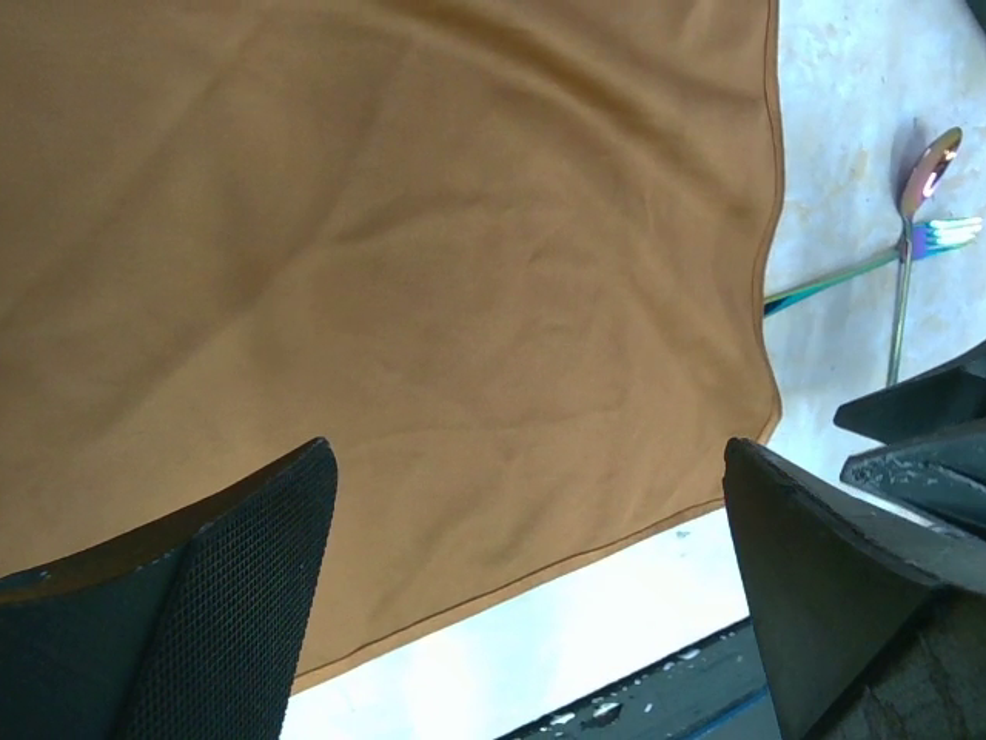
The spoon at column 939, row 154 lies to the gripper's right.
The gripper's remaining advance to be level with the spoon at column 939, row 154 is 0.264 metres.
